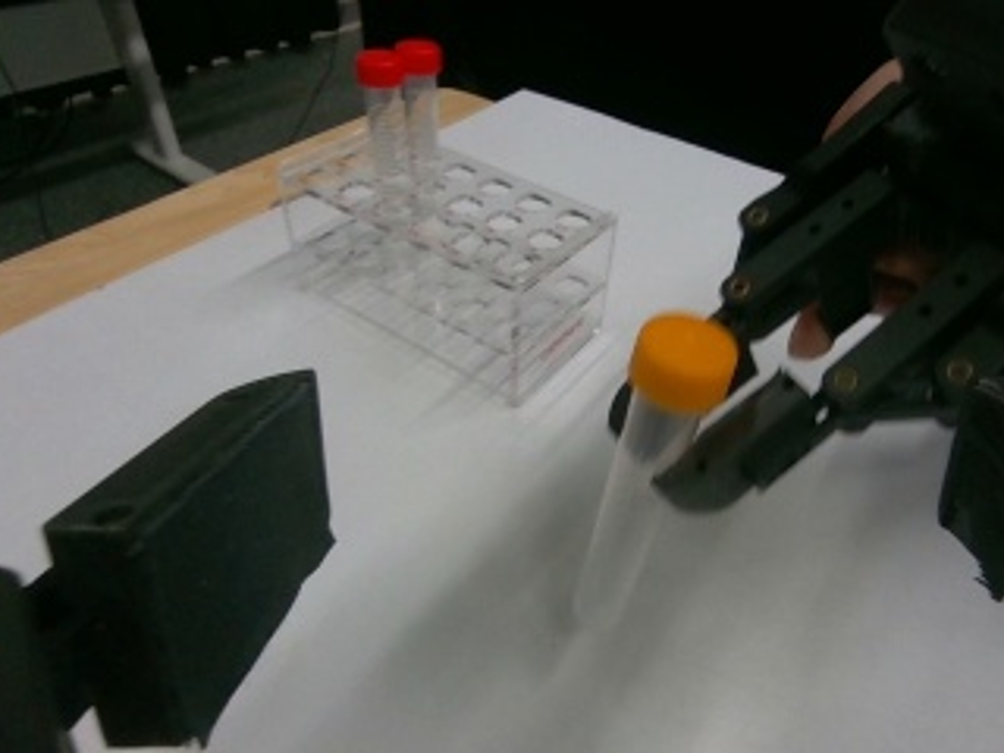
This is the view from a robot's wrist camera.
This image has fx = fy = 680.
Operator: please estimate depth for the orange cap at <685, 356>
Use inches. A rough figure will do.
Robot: 5 inches
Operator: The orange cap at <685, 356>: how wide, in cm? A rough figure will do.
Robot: 2 centimetres
